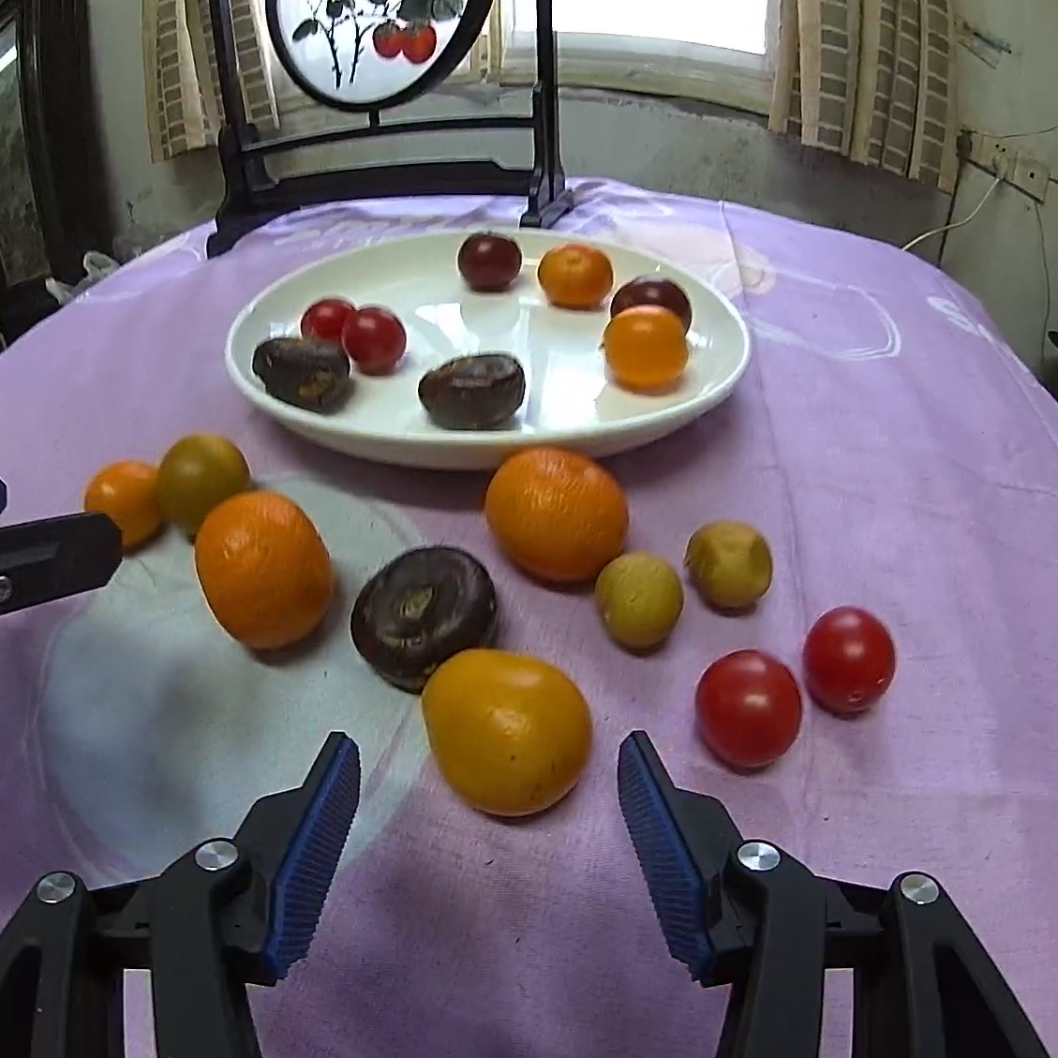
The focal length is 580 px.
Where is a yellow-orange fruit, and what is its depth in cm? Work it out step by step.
Pixel: (506, 731)
Edge pixels: (426, 733), (592, 733)
Span in the image = 592 - 426 = 166 px
Real span: about 3.7 cm
Distance from the camera = focal length * real span / span in the image = 580 * 3.7 / 166 = 12.9 cm
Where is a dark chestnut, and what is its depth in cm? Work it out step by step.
Pixel: (423, 614)
Edge pixels: (363, 658), (484, 566)
Span in the image = sqrt((484 - 363)^2 + (658 - 566)^2) = 152 px
Real span: about 4.2 cm
Distance from the camera = focal length * real span / span in the image = 580 * 4.2 / 152 = 16.0 cm
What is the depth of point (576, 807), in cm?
13.6
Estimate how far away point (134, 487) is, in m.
0.189
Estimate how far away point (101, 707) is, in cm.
15.6
